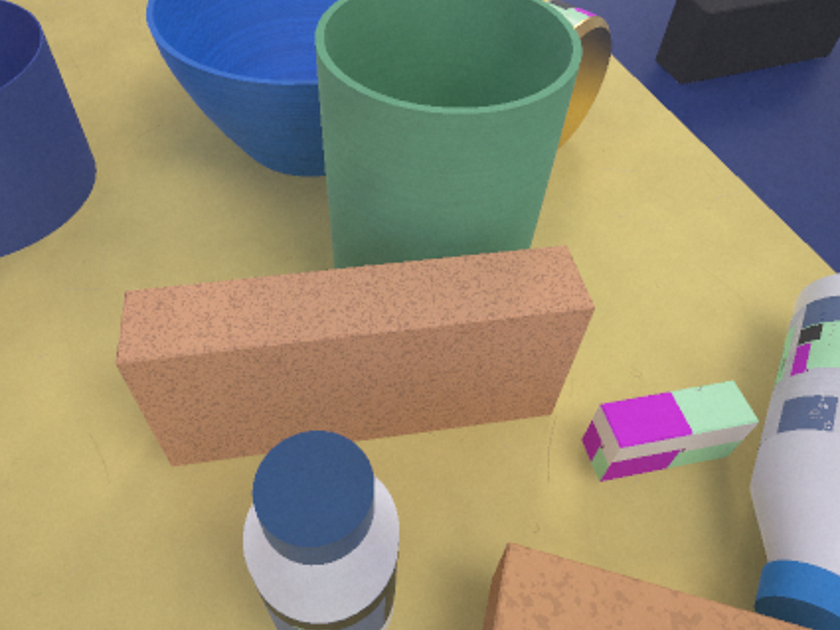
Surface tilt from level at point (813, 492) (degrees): 39°
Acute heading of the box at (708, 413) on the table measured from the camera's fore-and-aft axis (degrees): 73°
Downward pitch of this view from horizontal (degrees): 52°
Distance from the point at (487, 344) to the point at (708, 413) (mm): 94 mm
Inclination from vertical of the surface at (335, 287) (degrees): 90°
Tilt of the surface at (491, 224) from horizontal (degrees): 89°
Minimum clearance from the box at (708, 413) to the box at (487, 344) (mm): 16 mm
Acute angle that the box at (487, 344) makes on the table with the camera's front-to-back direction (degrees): 76°
